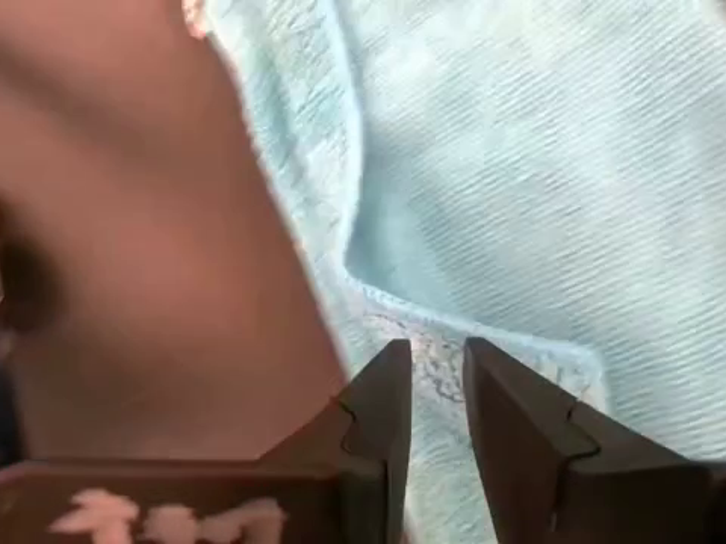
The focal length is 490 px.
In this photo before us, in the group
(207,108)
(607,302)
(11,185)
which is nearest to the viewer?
(607,302)

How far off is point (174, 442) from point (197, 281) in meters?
0.07

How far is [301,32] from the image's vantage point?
0.18 metres

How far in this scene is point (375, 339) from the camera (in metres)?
0.15

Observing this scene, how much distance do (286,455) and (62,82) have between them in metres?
0.28

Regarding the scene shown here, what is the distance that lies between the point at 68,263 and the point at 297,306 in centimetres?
14.3

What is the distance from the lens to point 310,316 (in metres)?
0.18

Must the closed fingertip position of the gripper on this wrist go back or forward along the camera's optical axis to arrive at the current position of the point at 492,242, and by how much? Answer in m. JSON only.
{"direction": "forward", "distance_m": 0.035}

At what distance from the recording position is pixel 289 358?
18.3 cm

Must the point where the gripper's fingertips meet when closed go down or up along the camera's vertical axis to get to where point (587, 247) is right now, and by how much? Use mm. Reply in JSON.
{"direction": "up", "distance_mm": 26}

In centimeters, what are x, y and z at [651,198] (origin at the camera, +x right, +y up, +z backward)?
(7.6, 1.9, -12.5)

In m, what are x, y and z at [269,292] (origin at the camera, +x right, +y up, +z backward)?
(-0.035, -0.008, -0.189)

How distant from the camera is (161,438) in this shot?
0.700 feet

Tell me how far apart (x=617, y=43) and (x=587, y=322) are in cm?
7.7

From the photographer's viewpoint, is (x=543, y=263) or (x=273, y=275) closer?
(x=543, y=263)

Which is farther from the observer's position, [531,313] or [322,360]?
[322,360]

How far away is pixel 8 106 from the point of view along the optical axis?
28.7cm

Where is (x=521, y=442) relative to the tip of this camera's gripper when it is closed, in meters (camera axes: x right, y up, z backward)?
(0.007, -0.006, 0.038)

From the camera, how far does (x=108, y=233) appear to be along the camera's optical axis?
23.9cm

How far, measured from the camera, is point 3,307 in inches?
10.75

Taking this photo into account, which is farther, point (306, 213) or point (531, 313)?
point (306, 213)

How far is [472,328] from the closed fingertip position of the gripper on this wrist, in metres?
0.03

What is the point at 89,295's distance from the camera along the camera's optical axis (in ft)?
0.80

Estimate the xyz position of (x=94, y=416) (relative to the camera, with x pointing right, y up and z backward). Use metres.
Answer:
(-0.126, -0.068, -0.235)

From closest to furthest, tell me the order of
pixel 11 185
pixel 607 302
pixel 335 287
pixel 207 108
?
pixel 607 302 → pixel 335 287 → pixel 207 108 → pixel 11 185

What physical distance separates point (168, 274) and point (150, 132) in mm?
68

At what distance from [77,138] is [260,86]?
12.9 cm
